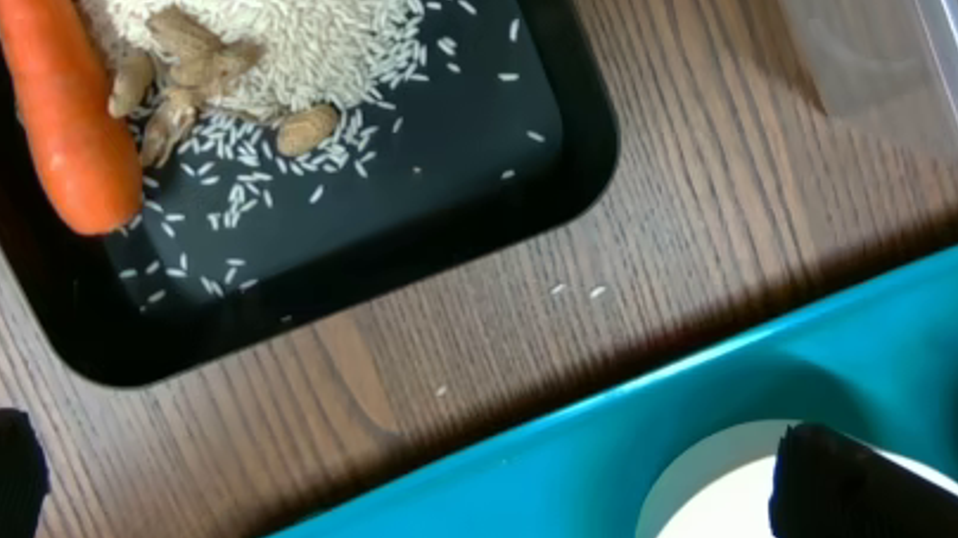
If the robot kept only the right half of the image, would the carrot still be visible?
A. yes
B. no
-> B
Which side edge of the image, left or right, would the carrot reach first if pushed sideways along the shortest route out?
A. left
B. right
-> A
